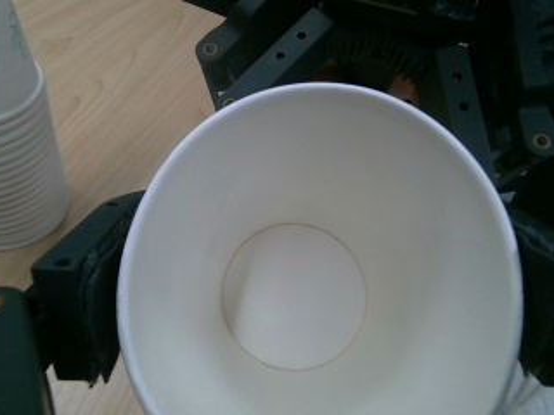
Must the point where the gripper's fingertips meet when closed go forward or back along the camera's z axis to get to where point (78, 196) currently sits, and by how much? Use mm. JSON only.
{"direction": "forward", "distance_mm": 145}

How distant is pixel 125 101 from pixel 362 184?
1.002 ft

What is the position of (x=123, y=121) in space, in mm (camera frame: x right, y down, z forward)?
(-132, -74, 318)

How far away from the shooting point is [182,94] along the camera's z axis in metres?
0.363

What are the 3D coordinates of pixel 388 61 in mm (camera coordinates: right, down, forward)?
(40, -53, 137)

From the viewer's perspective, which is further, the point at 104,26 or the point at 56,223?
the point at 104,26

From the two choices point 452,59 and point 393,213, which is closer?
point 393,213

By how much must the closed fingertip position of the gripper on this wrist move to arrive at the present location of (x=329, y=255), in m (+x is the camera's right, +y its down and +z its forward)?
(0.010, 0.006, -0.008)

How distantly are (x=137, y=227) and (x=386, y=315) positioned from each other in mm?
64

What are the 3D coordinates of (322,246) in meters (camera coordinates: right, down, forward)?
(0.013, 0.011, 0.106)

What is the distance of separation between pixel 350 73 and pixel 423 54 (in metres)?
0.029

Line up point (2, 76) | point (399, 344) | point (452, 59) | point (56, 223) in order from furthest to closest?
1. point (56, 223)
2. point (2, 76)
3. point (452, 59)
4. point (399, 344)

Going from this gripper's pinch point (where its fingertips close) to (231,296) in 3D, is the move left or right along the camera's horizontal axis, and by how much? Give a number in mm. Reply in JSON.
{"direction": "left", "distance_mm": 18}

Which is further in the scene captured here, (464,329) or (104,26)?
(104,26)

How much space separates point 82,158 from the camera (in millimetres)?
281

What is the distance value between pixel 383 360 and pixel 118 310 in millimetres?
61

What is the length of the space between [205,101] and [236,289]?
0.971ft

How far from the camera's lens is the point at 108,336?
0.069m

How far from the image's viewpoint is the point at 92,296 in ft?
0.207

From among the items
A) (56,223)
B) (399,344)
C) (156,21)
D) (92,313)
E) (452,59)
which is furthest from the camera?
(156,21)

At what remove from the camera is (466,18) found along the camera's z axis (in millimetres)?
123

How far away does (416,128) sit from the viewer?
0.242 feet

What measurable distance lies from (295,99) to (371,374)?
0.065 meters

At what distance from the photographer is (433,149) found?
7.4 centimetres

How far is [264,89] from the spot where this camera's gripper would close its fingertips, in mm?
47

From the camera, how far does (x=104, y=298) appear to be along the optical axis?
0.220ft

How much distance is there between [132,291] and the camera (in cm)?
6.7
